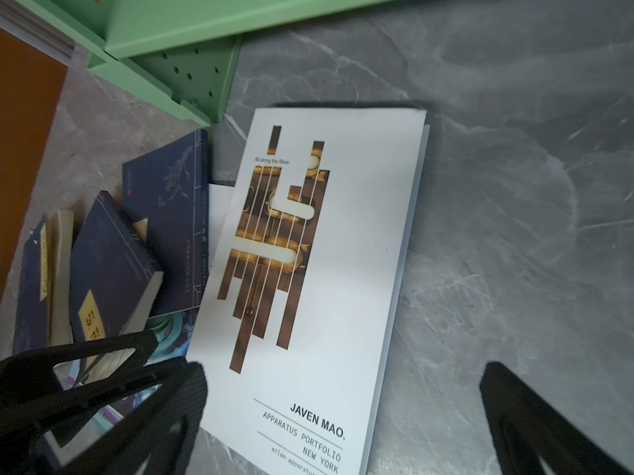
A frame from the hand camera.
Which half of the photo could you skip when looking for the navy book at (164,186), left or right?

Right

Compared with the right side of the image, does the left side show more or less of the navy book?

More

